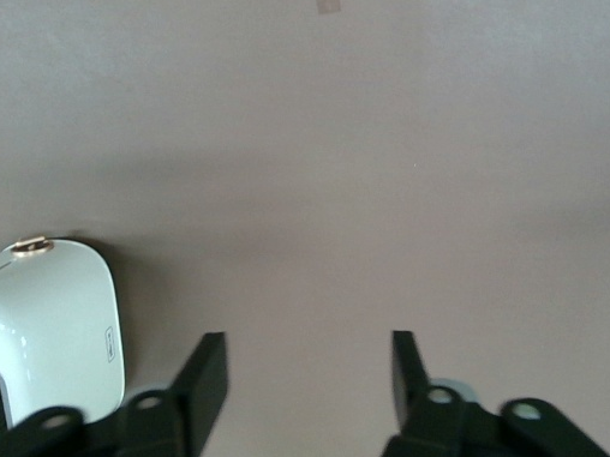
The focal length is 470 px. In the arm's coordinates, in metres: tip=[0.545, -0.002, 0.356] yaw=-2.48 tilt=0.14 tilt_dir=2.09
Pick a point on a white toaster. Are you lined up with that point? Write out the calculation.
White toaster: at (41, 323)
Spot straight below the gripper: (335, 161)
Offset right in the picture ≈ -0.268 m
Offset up in the picture ≈ -0.122 m
Picture right, in the arm's axes = (cos(yaw), sin(yaw)) = (cos(-2.48), sin(-2.48)) = (-0.789, -0.614)
Picture up, in the arm's axes = (-sin(yaw), cos(yaw)) = (0.614, -0.789)
Move = offset right × picture right + offset up × picture up = -0.268 × (-0.789, -0.614) + (-0.122) × (0.614, -0.789) = (0.137, 0.261) m
New position = tip + move = (0.545, -0.002) + (0.137, 0.261) = (0.682, 0.259) m
Distance to move = √(0.137² + 0.261²) = 0.295 m
Lined up (within 0.02 m)? 0.295 ≥ 0.02, so no
